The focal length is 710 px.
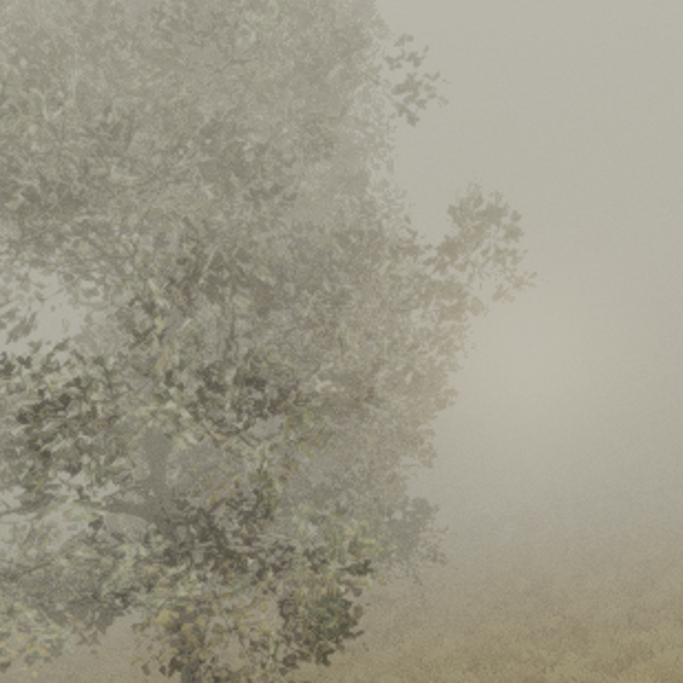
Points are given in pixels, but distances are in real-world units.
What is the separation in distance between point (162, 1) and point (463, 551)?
100ft

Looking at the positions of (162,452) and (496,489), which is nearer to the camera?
(162,452)

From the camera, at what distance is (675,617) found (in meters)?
13.6

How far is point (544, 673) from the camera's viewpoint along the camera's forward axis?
1136cm

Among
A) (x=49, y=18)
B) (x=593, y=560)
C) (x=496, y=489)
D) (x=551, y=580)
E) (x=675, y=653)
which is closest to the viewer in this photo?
(x=675, y=653)

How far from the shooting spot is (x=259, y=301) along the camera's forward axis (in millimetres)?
12153

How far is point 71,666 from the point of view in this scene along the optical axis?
1981 centimetres

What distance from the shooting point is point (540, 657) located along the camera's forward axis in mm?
11594

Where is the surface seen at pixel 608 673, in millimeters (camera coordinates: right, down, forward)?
(4295, 5266, 11175)

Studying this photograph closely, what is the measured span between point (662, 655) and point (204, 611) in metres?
6.85

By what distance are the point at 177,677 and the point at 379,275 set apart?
34.4 ft

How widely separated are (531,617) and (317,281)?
29.5 ft

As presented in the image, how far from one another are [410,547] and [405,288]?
298 inches

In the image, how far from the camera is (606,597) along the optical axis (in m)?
15.4

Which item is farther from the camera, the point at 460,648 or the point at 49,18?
the point at 460,648

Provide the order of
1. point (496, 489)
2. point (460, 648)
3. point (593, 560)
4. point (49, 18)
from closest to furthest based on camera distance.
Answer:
point (49, 18), point (460, 648), point (593, 560), point (496, 489)

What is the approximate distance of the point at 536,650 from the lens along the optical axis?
472 inches

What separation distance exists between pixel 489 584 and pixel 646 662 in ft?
35.6

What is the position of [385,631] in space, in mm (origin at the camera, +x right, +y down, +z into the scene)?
(1138, 7010, 17353)

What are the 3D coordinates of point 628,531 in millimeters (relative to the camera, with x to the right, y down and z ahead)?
(12909, 8441, 31063)

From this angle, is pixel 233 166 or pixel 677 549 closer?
pixel 233 166

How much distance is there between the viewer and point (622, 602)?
15.5 meters

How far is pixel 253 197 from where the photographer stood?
10793mm
